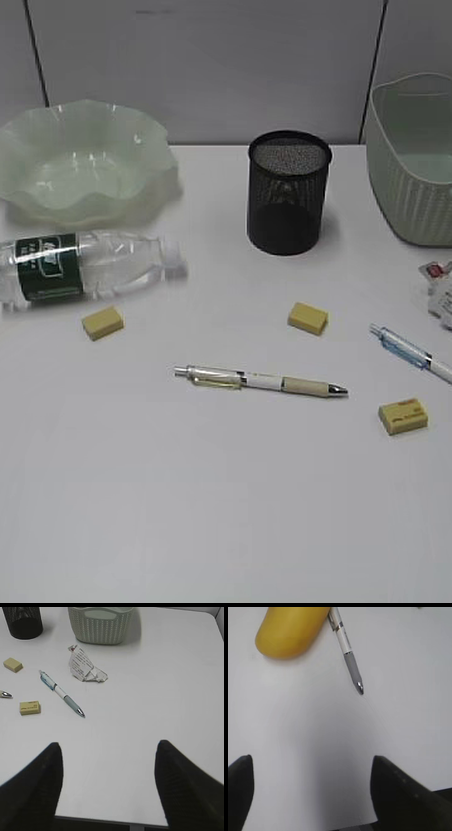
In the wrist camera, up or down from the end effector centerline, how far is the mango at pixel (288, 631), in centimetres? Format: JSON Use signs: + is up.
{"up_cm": 6.4}

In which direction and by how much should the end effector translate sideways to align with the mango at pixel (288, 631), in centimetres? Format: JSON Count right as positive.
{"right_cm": -2.2}

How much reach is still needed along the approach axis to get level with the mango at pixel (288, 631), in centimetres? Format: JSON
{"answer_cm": 15.8}

